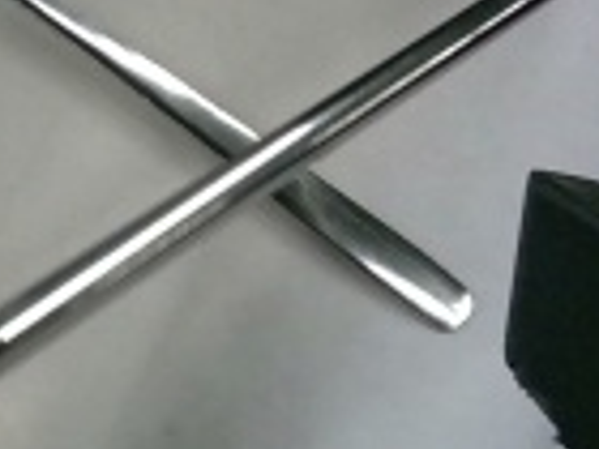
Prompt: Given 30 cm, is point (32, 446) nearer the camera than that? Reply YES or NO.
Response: YES

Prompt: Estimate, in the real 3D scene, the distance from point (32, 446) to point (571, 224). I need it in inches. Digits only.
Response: 4

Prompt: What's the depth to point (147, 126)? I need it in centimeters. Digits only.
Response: 18

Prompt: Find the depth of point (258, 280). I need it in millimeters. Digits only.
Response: 175

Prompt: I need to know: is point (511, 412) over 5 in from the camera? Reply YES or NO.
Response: YES

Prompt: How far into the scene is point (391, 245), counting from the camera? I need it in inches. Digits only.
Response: 7

